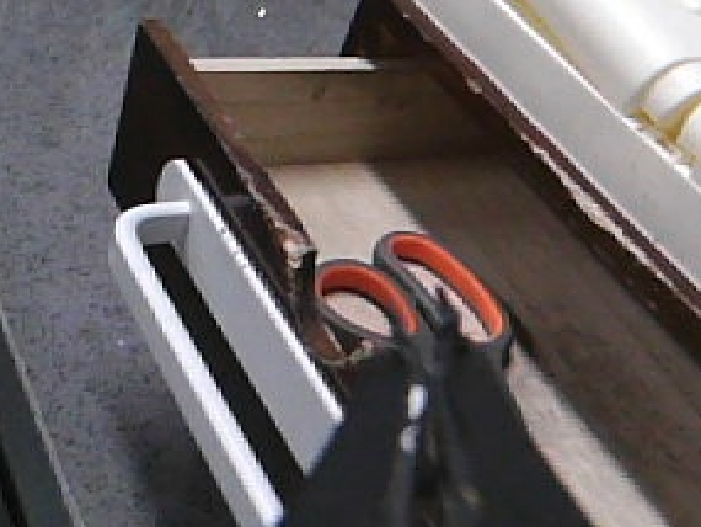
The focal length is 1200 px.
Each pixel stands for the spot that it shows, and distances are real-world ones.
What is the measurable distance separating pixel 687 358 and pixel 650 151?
2.60 inches

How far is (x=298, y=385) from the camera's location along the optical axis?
34.9cm

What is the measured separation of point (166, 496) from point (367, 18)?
0.216 metres

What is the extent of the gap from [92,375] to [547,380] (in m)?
0.223

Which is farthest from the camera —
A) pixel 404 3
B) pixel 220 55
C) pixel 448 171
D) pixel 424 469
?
pixel 220 55

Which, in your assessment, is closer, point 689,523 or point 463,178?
point 689,523

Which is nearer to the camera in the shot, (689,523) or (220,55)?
(689,523)

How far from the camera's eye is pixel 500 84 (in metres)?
0.442

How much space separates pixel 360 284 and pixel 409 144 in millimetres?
109

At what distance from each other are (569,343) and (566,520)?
0.363 meters

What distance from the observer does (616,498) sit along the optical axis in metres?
0.414

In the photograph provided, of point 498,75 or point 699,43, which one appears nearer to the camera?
point 699,43

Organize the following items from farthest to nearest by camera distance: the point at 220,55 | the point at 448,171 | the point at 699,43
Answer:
the point at 220,55, the point at 448,171, the point at 699,43

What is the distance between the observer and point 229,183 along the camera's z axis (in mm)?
392

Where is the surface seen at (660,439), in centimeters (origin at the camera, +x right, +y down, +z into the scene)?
(10.2, 5.8, 40.2)

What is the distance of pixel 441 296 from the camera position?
468 millimetres

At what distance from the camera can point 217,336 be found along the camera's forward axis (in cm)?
40.4

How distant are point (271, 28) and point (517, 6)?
1.483 ft

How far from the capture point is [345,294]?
0.456 m

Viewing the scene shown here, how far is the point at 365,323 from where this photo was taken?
1.453 feet

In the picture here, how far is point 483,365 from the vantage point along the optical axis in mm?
108

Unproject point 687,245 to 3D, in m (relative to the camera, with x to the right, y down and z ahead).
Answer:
(0.106, -0.005, 0.375)

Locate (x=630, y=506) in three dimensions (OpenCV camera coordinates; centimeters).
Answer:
(9.4, 8.0, 41.3)
